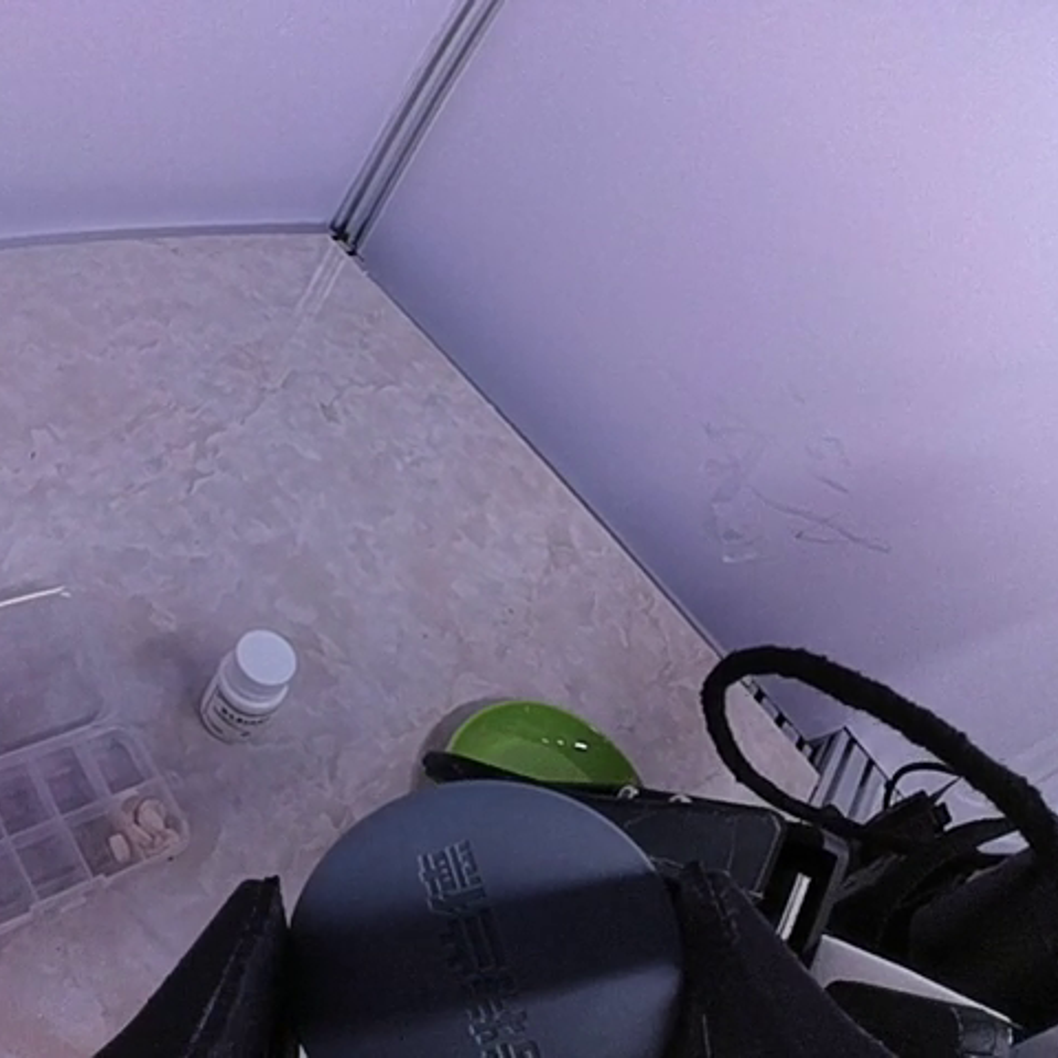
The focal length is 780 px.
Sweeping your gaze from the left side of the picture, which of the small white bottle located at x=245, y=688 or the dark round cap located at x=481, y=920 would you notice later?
The dark round cap.
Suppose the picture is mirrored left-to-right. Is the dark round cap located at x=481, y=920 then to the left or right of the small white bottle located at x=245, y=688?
Left.
